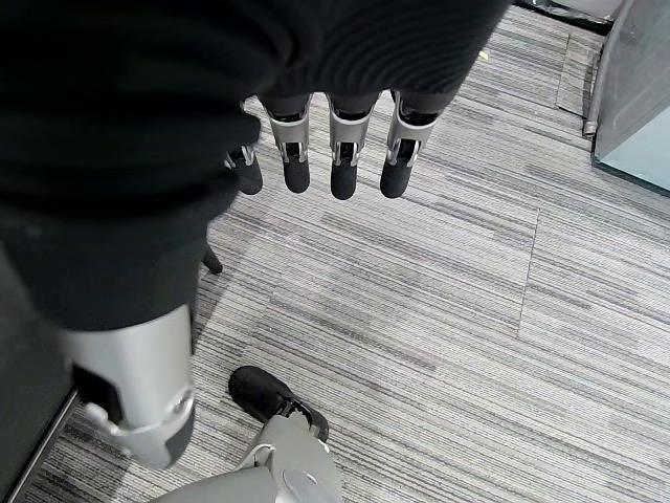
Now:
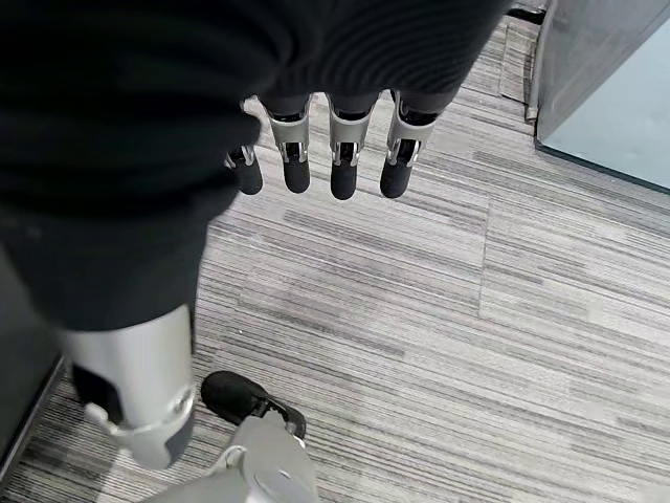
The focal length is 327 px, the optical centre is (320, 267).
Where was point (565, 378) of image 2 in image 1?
[605, 411]
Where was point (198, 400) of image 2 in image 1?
[224, 393]
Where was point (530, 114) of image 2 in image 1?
[588, 129]
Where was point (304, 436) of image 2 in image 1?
[326, 440]
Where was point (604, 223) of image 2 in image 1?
[663, 250]
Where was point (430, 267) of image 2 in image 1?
[469, 282]
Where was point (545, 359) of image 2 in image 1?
[587, 390]
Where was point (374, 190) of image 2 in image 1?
[415, 197]
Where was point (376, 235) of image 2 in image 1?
[414, 244]
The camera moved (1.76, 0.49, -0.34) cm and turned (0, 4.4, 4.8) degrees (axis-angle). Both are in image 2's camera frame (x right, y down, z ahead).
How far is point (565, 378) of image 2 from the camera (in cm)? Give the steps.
Same point in image 1: (605, 411)
Lens distortion: small
Without the rotation = (605, 411) rotated by (0, -4.4, -4.8) degrees = (574, 380)
Shift in x = 574 − 565 = 9 px, too small to triangulate
Estimated depth ≈ 60.3 cm
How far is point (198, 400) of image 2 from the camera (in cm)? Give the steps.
Same point in image 1: (224, 393)
Lens distortion: small
Without the rotation = (224, 393) rotated by (0, -4.4, -4.8) degrees = (207, 405)
Shift in x = 207 − 198 = 9 px, too small to triangulate
Estimated depth ≈ 54.1 cm
